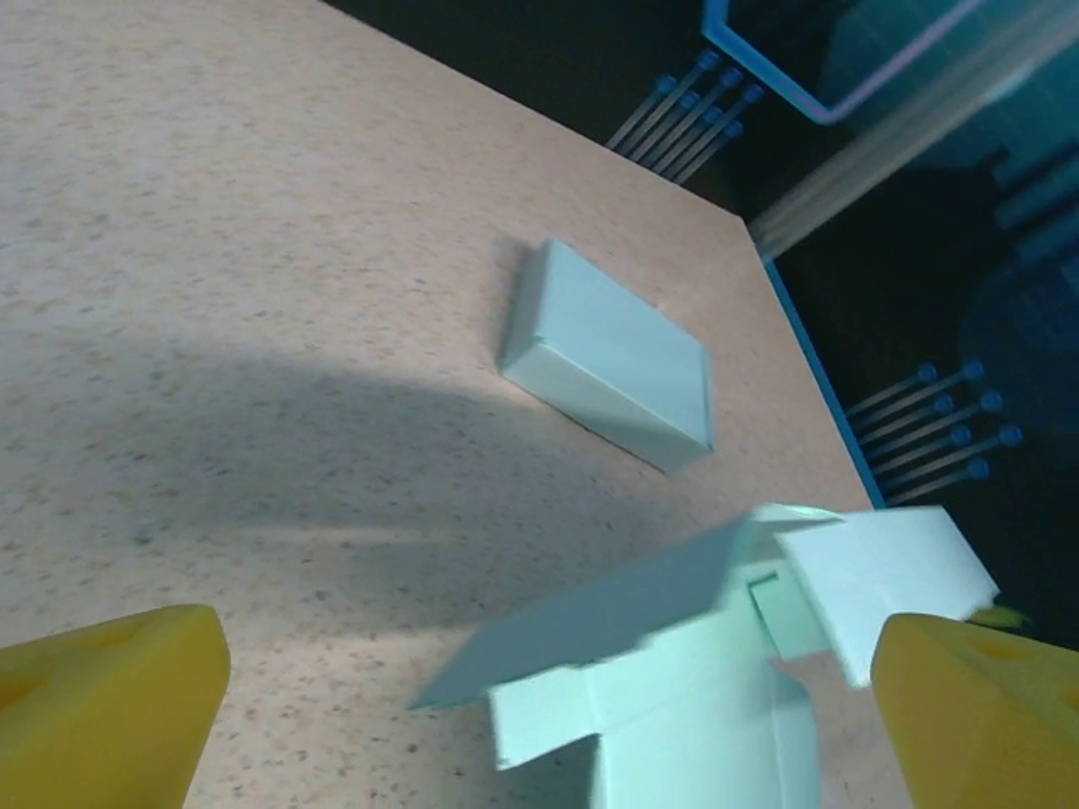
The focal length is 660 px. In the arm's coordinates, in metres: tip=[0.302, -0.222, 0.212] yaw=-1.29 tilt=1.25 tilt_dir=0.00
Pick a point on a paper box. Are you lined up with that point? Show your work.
Paper box: at (590, 349)
Where the gripper would land if it went straight down: (174, 797)
Error right in the picture ≈ 0.152 m
Error up in the picture ≈ 0.255 m
Picture right, in the arm's axes = (cos(yaw), sin(yaw)) = (cos(-1.29), sin(-1.29)) = (0.277, -0.961)
Picture up, in the arm's axes = (-sin(yaw), cos(yaw)) = (0.961, 0.277)
Move = error right × picture right + error up × picture up = 0.152 × (0.277, -0.961) + 0.255 × (0.961, 0.277) = (0.287, -0.075) m
Target = tip + move = (0.302, -0.222) + (0.287, -0.075) = (0.589, -0.297) m
Distance to move = √(0.287² + (-0.075)²) = 0.297 m
Lined up (within 0.02 m)? 0.297 ≥ 0.02, so no
